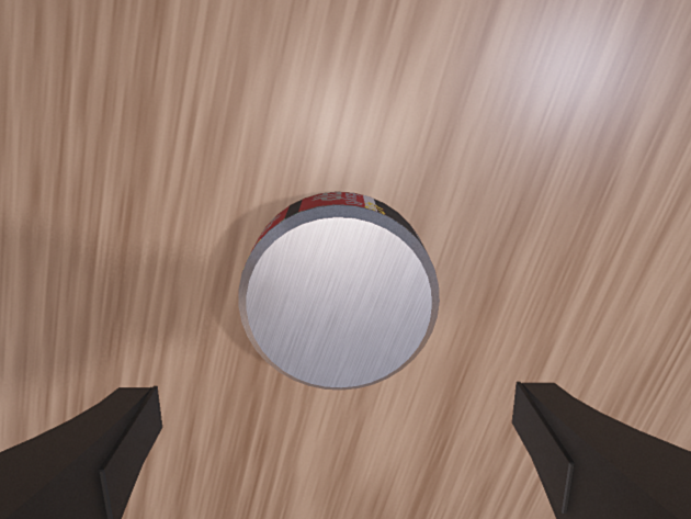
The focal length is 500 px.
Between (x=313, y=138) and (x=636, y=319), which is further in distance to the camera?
(x=636, y=319)

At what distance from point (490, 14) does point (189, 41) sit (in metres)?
0.124

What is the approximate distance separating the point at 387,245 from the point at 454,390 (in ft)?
0.346

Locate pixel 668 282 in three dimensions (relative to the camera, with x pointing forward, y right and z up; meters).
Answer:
(0.245, 0.157, -0.011)

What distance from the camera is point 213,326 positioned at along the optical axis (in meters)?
0.250

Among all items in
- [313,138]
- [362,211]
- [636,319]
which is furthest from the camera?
[636,319]

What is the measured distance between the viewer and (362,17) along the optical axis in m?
0.205

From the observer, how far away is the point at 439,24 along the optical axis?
20.6 centimetres

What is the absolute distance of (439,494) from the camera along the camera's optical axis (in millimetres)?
286

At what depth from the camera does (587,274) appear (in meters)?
0.243

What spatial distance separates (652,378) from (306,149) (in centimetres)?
21.3

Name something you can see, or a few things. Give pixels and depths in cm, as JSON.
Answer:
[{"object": "can", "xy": [338, 292], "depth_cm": 20.7}]

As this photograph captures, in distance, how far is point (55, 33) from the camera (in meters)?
0.206

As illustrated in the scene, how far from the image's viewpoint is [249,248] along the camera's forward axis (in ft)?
0.777

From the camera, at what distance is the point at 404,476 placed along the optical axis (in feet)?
0.925

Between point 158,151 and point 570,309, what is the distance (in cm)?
20.9

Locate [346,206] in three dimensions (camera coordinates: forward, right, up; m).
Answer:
(0.199, 0.000, 0.021)
